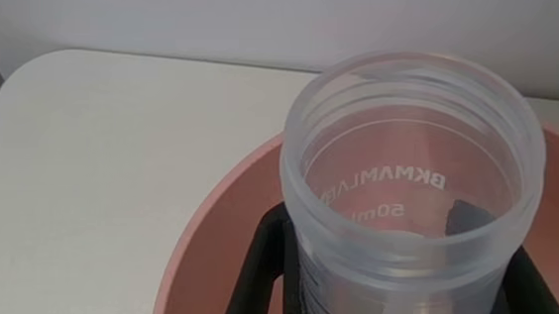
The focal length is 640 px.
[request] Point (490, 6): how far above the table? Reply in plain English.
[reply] Measured up from the table, point (490, 6) is at 5.0 centimetres.
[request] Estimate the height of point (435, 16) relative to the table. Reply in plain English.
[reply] Relative to the table, the height of point (435, 16) is 4.2 centimetres.
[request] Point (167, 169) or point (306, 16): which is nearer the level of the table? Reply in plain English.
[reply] Of point (167, 169) and point (306, 16), point (167, 169) is lower.
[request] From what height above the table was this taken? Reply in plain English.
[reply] The camera is 23.1 centimetres above the table.
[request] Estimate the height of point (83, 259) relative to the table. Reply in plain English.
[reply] Point (83, 259) is 0.0 centimetres above the table.
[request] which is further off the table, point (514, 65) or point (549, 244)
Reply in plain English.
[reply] The one that's higher is point (549, 244).
